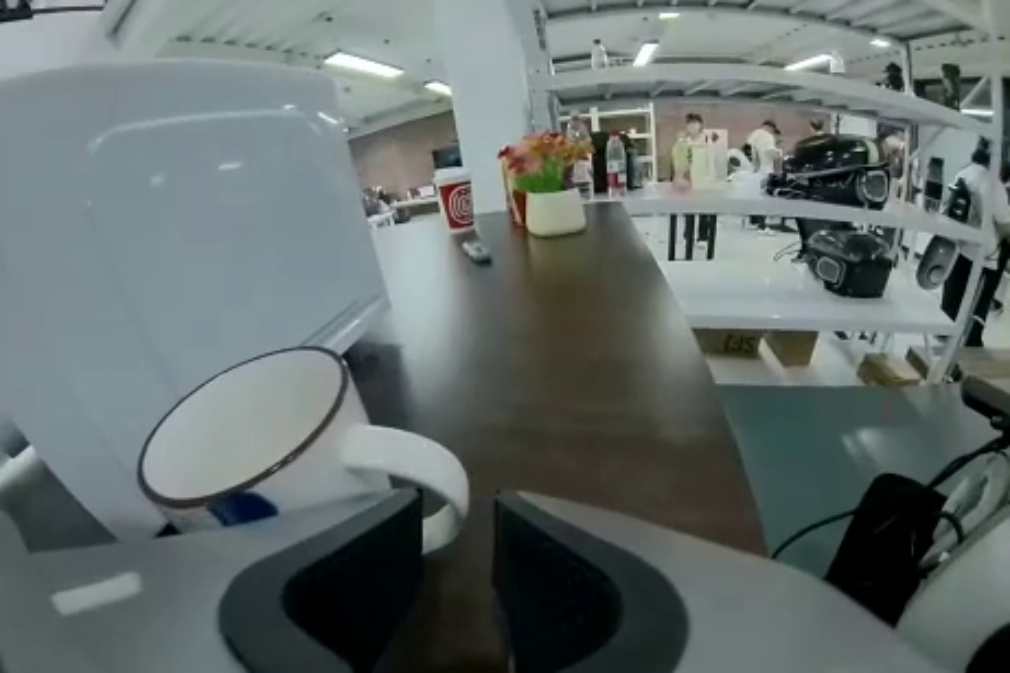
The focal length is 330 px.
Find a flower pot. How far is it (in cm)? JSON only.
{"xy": [551, 204], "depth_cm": 53.8}
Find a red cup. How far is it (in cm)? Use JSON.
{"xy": [452, 196], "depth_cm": 67.9}
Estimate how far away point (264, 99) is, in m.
0.183
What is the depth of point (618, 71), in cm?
76.4
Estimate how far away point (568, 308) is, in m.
0.314
